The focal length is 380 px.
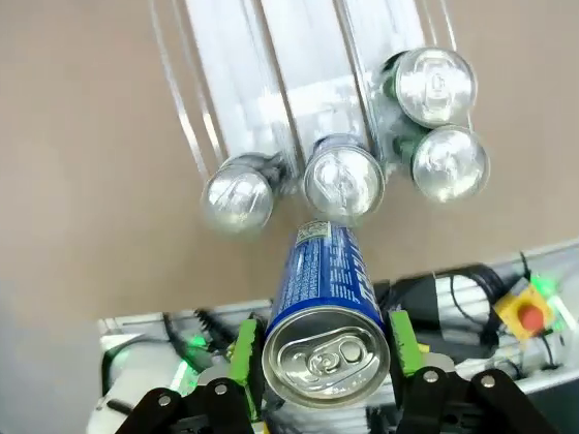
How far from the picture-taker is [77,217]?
0.44m

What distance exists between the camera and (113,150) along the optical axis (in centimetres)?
39.8

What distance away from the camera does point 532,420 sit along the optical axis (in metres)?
0.07

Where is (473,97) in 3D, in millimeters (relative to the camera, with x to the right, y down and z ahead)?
(112, -75, 204)

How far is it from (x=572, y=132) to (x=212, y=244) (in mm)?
429

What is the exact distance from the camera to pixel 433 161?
0.721 feet

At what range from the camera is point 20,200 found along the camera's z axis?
444 mm

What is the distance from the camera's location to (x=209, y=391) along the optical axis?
105 mm

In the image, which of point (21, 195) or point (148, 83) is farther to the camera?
point (21, 195)

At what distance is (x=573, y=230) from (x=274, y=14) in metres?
0.41

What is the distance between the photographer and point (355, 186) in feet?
0.77

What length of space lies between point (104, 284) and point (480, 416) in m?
0.49

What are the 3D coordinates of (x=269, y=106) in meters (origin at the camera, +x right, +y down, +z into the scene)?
(-0.020, -0.107, 0.354)

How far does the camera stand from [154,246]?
43.6 cm

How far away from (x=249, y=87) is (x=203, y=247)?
0.19m

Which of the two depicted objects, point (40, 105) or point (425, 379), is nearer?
point (425, 379)

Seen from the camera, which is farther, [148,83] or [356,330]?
[148,83]
